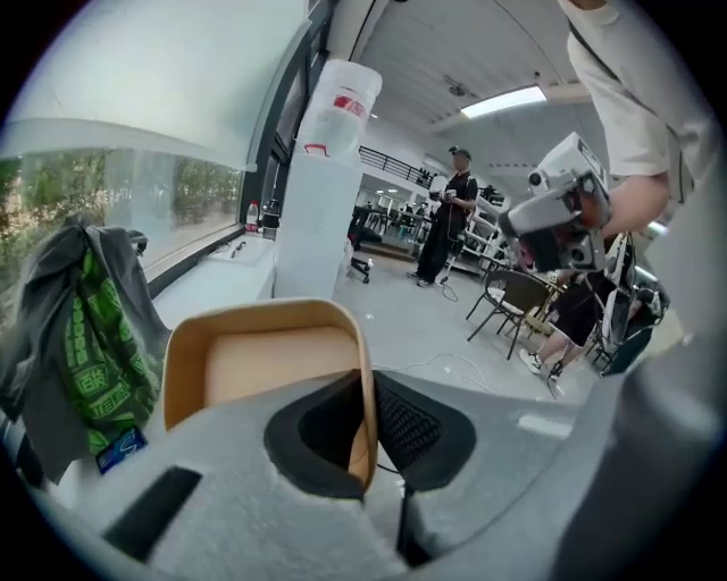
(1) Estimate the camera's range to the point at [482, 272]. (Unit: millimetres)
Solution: The camera is 4010 millimetres from the point at [482, 272].
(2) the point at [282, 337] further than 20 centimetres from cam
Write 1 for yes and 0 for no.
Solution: 0
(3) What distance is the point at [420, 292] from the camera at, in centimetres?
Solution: Close to 208.5 centimetres.
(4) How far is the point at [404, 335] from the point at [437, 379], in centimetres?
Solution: I'd say 39.4 centimetres.
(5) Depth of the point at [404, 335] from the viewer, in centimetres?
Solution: It's 118.6 centimetres away.
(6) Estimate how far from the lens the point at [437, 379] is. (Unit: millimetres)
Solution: The depth is 857 millimetres.
